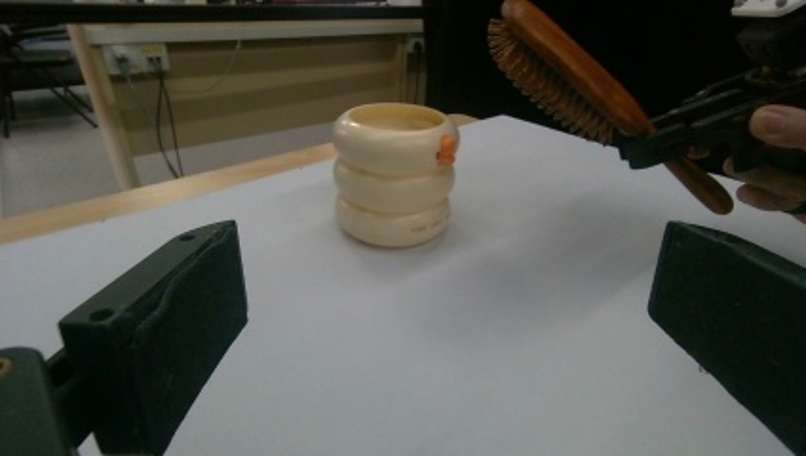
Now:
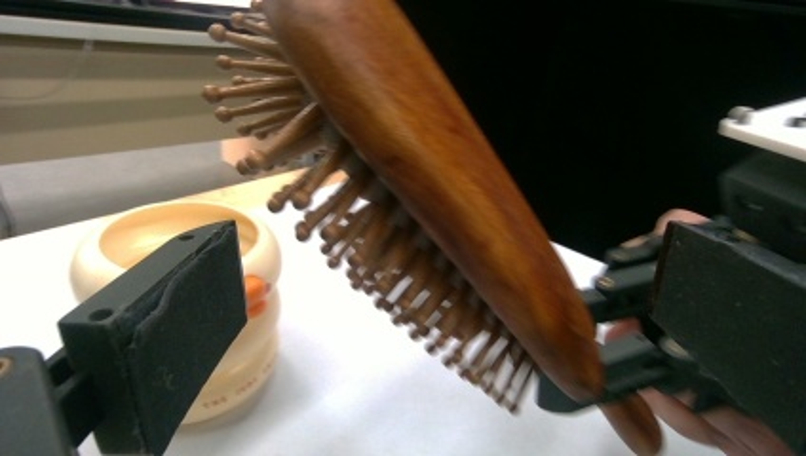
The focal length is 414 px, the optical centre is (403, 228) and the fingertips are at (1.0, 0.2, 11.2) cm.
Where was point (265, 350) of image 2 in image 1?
[445, 204]
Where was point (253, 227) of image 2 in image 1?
[437, 116]
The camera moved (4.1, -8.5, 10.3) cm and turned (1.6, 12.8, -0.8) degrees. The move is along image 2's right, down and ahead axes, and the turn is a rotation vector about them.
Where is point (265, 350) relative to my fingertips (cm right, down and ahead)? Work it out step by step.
Match in image 1: (445, 204)
Lens distortion: small
Corrected for the turn = (445, 204) rotated by (-1.6, -12.8, 0.8) degrees = (352, 216)
Disparity in y = 216 − 350 = -134 px
Pixels from centre = 216 − 228 = -12 px
Depth = (focal length × move down − pixels from centre × move ahead) ÷ disparity = (414 × (-8.5) − (-12) × 10.3) ÷ (-134) = (-3519 − (-123.6)) ÷ (-134) = -3395.4 ÷ (-134) = 25.3 cm
Right of the camera = (x − centre x) × depth ÷ focal length = (265 − 403) × 25.3 ÷ 414 = -8.4 cm
Down from the camera = (y − centre y) × depth ÷ focal length = (350 − 228) × 25.3 ÷ 414 = 7.5 cm
From the fingertips = (right, down, depth) − fingertips = (-8.4, 7.5, 25.3) − (1.0, 0.2, 11.2) = (-9.4, 7.3, 14.1) cm
Between the fingers? no
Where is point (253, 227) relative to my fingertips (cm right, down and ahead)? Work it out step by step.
Match in image 1: (437, 116)
Lens distortion: small
Corrected for the turn = (437, 116) rotated by (-1.6, -12.8, 0.8) degrees = (346, 128)
Disparity in y = 128 − 227 = -99 px
Pixels from centre = 128 − 228 = -100 px
Depth = (focal length × move down − pixels from centre × move ahead) ÷ disparity = (414 × (-8.5) − (-100) × 10.3) ÷ (-99) = (-3519 − (-1030)) ÷ (-99) = -2489 ÷ (-99) = 25.1 cm
Right of the camera = (x − centre x) × depth ÷ focal length = (253 − 403) × 25.1 ÷ 414 = -9.1 cm
Down from the camera = (y − centre y) × depth ÷ focal length = (227 − 228) × 25.1 ÷ 414 = -0.1 cm
From the fingertips = (right, down, depth) − fingertips = (-9.1, -0.1, 25.1) − (1.0, 0.2, 11.2) = (-10.1, -0.3, 13.9) cm
Between the fingers? no
